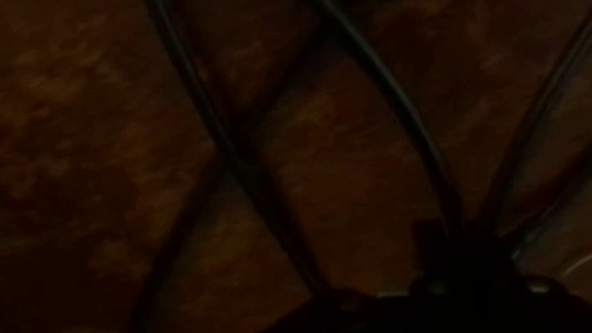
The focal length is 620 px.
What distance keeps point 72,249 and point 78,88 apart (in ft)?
0.191

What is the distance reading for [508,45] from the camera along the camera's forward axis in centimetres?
16.9

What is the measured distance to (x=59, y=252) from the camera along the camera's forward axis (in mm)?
212

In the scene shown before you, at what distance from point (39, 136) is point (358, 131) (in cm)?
9.5

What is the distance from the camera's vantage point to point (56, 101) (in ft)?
0.610

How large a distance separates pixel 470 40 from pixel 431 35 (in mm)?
11

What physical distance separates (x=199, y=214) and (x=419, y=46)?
0.287 feet

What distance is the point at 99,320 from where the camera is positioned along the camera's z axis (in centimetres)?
22.6

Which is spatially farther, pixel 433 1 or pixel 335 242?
pixel 335 242

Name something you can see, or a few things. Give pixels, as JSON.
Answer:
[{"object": "cable", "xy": [384, 76]}]

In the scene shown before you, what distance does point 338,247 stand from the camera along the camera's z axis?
205 mm

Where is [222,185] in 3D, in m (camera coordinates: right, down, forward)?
(-0.023, 0.006, 0.196)

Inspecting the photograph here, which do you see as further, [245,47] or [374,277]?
[374,277]

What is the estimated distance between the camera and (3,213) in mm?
206

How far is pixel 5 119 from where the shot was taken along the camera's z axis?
0.190 m

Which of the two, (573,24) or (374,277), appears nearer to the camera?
(573,24)

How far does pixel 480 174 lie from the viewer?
0.188m

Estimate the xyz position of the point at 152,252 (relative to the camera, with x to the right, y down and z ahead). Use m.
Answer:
(-0.048, 0.029, 0.210)
